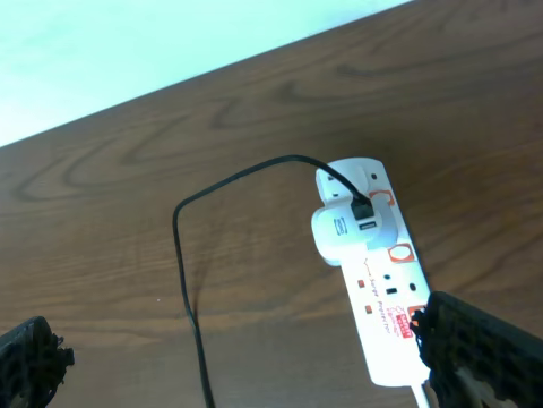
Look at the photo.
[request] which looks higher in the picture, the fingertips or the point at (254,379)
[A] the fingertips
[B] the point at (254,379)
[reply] [A] the fingertips
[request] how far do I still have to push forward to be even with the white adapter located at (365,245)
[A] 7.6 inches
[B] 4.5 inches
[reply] [A] 7.6 inches
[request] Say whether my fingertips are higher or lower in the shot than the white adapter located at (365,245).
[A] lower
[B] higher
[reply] [A] lower
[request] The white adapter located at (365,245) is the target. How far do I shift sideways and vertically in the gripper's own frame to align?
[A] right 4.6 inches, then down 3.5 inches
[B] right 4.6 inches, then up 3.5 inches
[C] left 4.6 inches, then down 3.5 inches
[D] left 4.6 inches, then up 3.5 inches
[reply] [A] right 4.6 inches, then down 3.5 inches
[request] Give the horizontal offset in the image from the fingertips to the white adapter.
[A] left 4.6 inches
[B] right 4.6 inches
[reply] [B] right 4.6 inches
